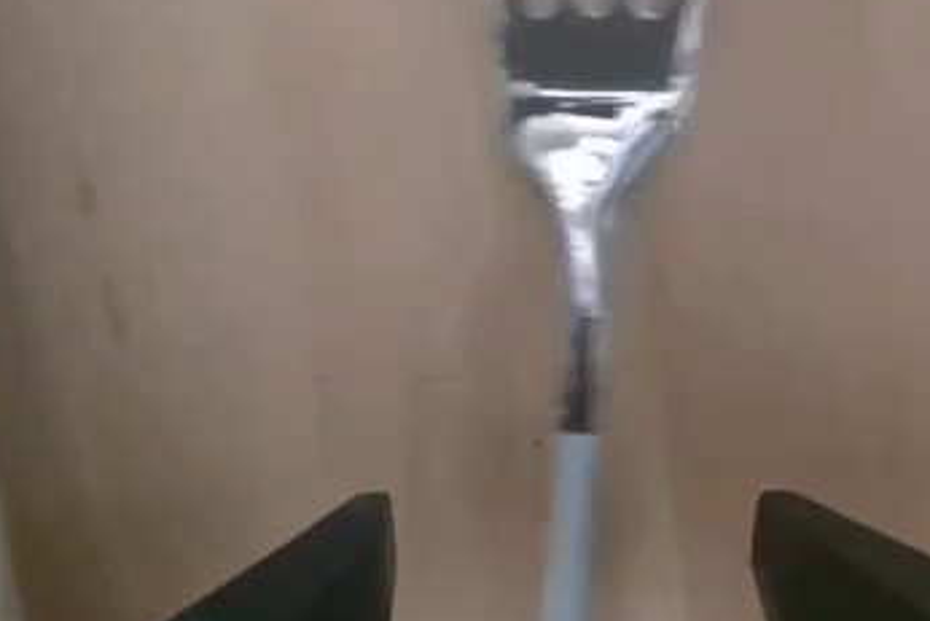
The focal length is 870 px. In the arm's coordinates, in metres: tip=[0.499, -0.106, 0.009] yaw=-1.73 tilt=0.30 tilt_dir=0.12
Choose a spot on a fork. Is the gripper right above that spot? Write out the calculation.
Fork: pixel (581, 259)
Where the gripper would land: (566, 518)
Gap right in the image ≈ 0.001 m
Gap up in the image ≈ 0.037 m
Image right, in the arm's axes = (cos(yaw), sin(yaw)) = (cos(-1.73), sin(-1.73)) = (-0.159, -0.987)
Image up, in the arm's axes = (-sin(yaw), cos(yaw)) = (0.987, -0.159)
Move = gap right × image right + gap up × image up = 0.001 × (-0.159, -0.987) + 0.037 × (0.987, -0.159) = (0.036, -0.007) m
Goal = tip + move = (0.499, -0.106) + (0.036, -0.007) = (0.535, -0.113) m
Length of the move = √(0.036² + (-0.007)²) = 0.037 m
Lined up (within 0.02 m)? 0.037 ≥ 0.02, so no
